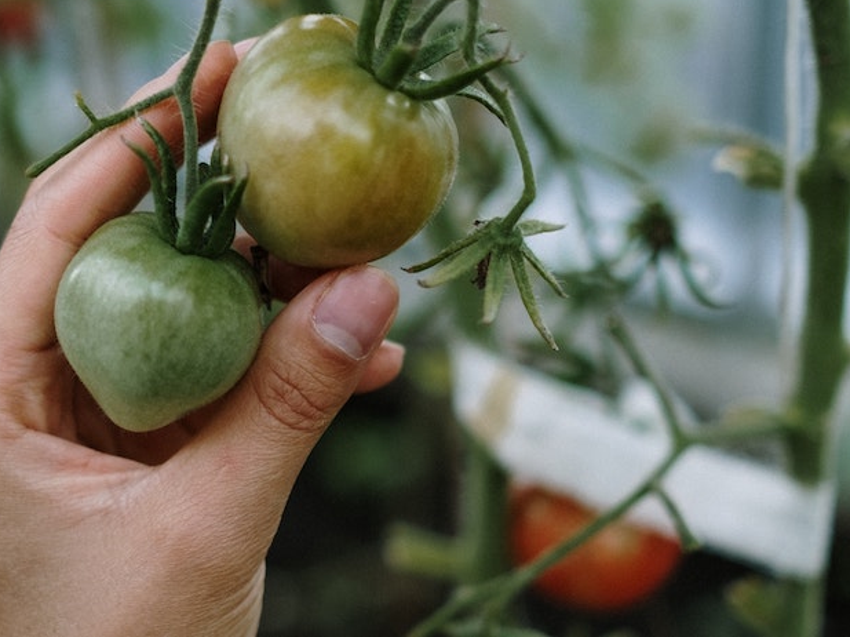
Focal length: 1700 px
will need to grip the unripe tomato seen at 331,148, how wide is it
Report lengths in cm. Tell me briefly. Somewhere near 5.8 centimeters.
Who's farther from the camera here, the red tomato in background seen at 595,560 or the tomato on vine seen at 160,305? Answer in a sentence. The red tomato in background sits farther back.
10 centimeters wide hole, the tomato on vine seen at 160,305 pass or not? yes
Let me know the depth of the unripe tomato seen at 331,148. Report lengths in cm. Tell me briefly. Roughly 38.8 centimeters from the viewpoint.
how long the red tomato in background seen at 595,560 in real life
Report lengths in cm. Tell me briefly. 6.1 centimeters.
